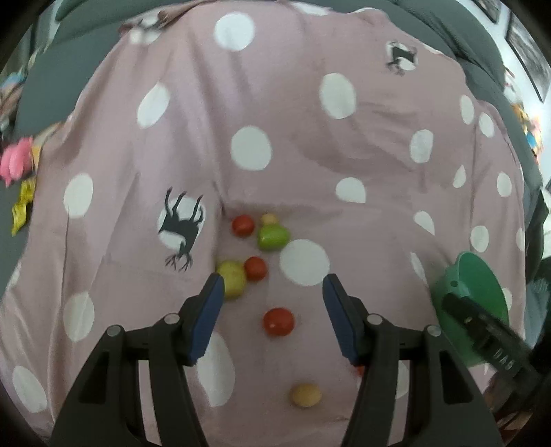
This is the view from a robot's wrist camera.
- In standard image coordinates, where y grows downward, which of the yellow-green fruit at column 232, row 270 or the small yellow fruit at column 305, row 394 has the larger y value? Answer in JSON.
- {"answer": "the small yellow fruit"}
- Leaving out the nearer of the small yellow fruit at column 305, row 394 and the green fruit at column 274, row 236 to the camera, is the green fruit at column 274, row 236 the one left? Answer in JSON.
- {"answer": "yes"}
